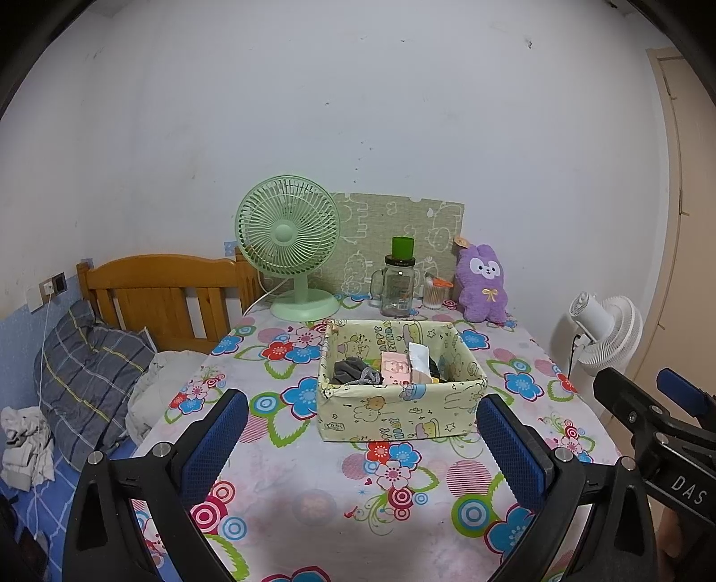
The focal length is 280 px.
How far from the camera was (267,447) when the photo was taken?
0.299 meters

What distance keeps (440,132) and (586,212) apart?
56.4 cm

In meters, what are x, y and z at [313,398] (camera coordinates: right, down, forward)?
(-0.070, 0.127, 0.392)

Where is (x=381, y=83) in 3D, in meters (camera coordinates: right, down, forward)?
(0.055, -0.601, 0.534)

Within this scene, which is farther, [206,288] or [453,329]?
[206,288]

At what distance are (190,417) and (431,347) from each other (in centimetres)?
38.3

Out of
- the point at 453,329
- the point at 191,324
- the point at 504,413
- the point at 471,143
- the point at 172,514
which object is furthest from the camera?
the point at 191,324

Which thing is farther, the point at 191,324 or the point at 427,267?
the point at 191,324

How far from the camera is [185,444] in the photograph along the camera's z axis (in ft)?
0.218

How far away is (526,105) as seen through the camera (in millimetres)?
523

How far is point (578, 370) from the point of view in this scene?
27.43 inches

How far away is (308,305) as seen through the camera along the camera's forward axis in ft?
2.092

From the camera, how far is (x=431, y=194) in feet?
2.183

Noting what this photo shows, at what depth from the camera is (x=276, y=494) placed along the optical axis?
0.240 m

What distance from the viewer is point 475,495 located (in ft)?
0.786

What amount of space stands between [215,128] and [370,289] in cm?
66.9

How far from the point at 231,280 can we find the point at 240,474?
59.9 centimetres

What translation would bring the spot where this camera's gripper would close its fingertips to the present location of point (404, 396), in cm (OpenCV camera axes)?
(4.6, 5.4, 14.9)

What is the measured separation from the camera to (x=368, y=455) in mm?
300

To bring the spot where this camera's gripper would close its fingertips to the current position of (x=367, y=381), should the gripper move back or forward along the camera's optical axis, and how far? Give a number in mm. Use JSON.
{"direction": "forward", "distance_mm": 175}

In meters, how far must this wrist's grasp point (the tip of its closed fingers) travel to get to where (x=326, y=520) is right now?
0.197

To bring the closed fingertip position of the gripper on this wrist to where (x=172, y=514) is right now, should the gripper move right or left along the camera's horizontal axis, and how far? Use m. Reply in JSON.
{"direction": "left", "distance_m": 0.044}

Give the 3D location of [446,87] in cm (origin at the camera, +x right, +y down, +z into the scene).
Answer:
(23.0, -60.5, 52.9)

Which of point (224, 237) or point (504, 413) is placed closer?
point (504, 413)

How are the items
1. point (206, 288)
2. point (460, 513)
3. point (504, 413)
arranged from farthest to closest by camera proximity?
1. point (206, 288)
2. point (460, 513)
3. point (504, 413)

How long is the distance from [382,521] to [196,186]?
0.885 metres

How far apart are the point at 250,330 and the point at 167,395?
0.237 meters
